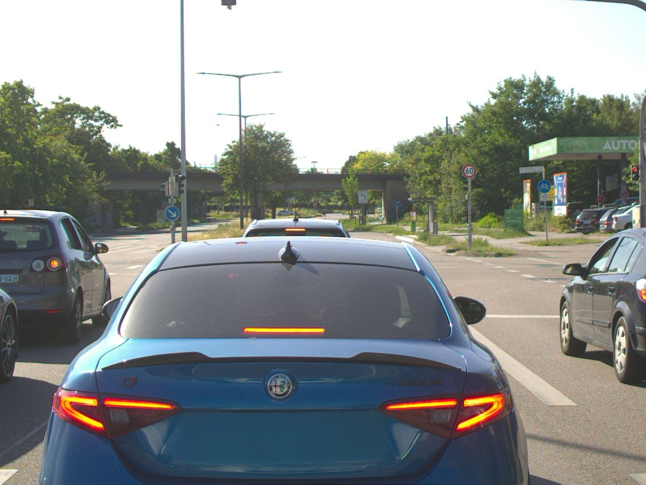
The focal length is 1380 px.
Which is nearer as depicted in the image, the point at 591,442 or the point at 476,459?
the point at 476,459

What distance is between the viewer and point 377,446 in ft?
15.3

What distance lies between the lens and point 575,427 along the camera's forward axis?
10.1 meters

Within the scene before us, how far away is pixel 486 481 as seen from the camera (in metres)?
4.58

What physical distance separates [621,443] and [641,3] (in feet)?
54.4

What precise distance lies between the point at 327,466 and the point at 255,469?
292 millimetres

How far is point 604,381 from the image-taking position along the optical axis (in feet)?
42.7

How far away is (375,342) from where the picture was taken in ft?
15.9

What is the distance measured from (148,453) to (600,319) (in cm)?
994

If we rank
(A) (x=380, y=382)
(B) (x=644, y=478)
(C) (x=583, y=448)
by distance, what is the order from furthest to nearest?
(C) (x=583, y=448) > (B) (x=644, y=478) > (A) (x=380, y=382)

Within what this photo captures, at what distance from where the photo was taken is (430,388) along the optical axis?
15.2ft

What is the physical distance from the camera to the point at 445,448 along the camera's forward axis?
4.59 meters

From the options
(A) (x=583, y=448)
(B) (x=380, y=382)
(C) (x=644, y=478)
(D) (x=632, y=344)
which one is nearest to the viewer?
(B) (x=380, y=382)

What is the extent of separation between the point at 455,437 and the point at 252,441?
0.68m

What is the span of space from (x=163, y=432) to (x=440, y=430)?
37.2 inches

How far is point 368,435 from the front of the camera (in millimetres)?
4650

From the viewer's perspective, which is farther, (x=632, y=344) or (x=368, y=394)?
(x=632, y=344)

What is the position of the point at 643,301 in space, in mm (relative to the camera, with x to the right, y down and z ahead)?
(2909, 531, 12524)

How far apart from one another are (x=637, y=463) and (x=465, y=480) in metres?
4.44

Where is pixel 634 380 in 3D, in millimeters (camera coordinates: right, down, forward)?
(2841, 1253, 12596)

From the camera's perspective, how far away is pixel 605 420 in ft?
34.6

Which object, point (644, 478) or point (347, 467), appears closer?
point (347, 467)

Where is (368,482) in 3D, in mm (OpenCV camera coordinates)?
(150, 785, 4555)
